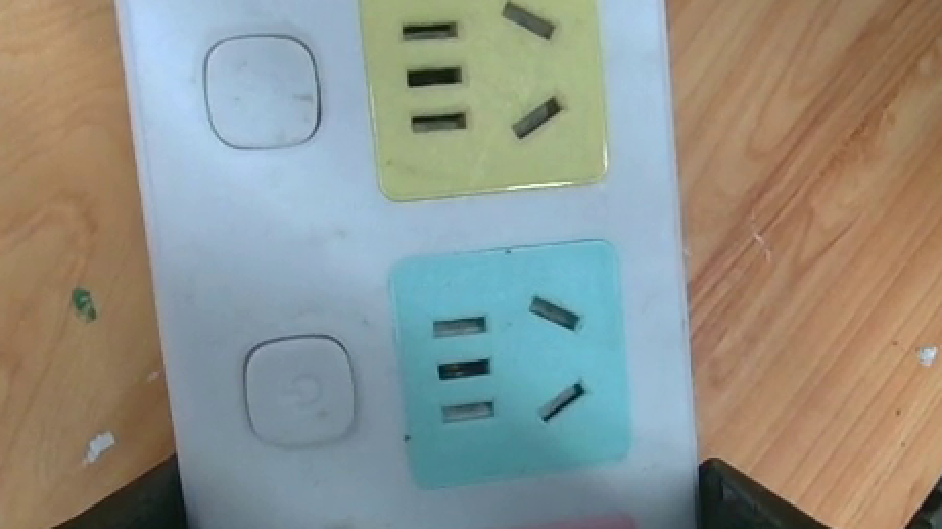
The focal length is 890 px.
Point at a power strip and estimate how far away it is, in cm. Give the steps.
Pixel: (393, 23)
Edge pixels: (167, 372), (687, 334)
Apparent size = √((687 - 167)² + (372 - 334)²) = 521 px
True size ≈ 7.6 cm
Depth = focal length · true size / apparent size = 890 · 7.6 / 521 = 13.0 cm
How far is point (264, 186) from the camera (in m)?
0.12
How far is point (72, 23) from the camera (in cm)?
15.2
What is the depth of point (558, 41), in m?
0.13
